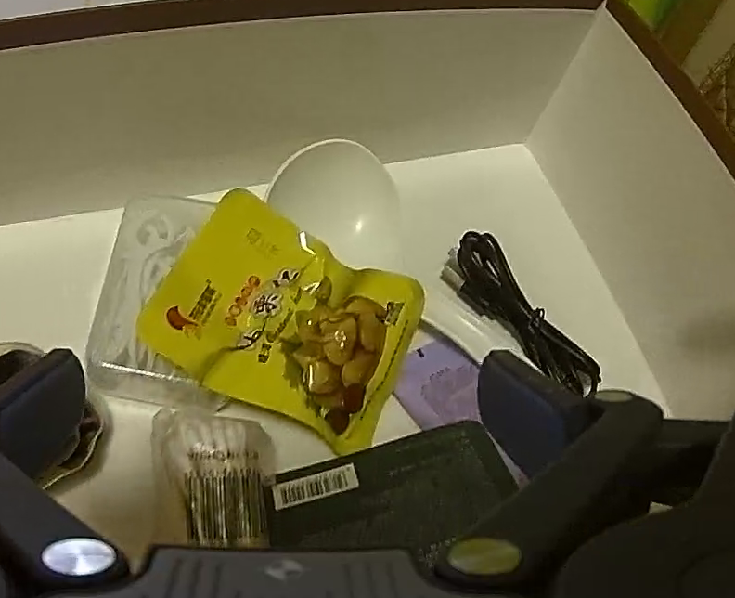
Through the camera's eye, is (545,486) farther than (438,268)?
No

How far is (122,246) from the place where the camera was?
0.268 metres

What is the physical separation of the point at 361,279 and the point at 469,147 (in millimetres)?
134

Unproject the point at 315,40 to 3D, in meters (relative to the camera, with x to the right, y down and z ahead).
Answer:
(-0.019, -0.102, 0.259)

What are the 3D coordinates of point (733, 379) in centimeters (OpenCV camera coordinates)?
(17.0, 4.3, 28.9)

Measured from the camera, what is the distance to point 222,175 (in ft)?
1.020

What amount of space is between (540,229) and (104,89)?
23.5cm

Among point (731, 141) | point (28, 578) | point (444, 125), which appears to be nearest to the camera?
point (28, 578)

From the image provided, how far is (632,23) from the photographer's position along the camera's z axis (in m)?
0.294

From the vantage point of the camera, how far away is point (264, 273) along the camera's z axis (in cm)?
27.0

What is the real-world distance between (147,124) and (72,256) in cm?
7.2

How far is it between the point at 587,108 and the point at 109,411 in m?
0.273

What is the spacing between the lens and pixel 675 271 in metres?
0.312

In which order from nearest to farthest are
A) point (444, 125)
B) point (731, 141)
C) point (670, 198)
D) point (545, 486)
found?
point (545, 486), point (731, 141), point (670, 198), point (444, 125)

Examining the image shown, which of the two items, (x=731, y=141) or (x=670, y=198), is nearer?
(x=731, y=141)

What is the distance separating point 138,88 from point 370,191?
120 mm

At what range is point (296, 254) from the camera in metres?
0.275

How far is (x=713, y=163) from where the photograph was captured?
27.5 cm

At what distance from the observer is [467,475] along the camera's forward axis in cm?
24.7

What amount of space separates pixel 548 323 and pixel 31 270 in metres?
0.235

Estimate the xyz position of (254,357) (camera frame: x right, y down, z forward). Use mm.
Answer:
(-42, 22, 258)

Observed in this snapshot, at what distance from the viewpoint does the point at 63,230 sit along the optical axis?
0.955 ft

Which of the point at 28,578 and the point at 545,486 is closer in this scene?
the point at 28,578
